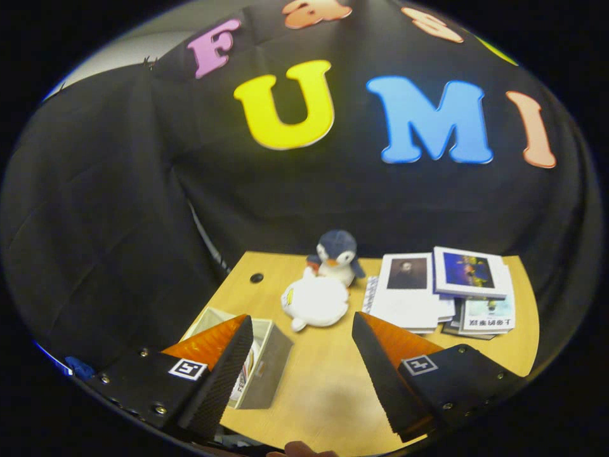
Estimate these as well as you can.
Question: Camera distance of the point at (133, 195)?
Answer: The point at (133, 195) sits about 75.5 centimeters away.

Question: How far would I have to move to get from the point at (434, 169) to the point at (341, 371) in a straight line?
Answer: Just about 65.0 centimeters.

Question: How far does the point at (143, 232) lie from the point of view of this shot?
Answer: Approximately 78.5 centimeters.

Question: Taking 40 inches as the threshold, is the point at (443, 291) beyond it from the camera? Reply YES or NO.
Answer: NO

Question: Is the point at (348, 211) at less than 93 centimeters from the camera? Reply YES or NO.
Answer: YES

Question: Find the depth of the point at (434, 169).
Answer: About 47.6 centimeters.

